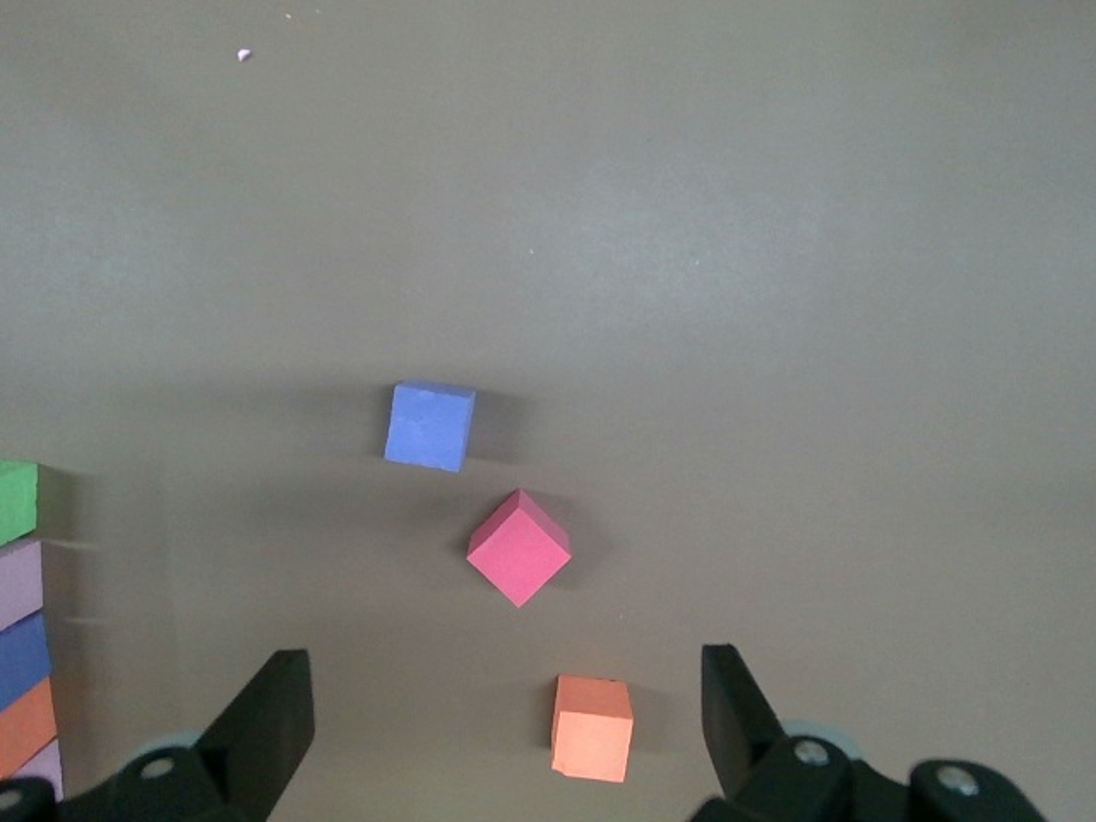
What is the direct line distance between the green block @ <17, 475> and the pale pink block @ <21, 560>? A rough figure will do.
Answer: 3in
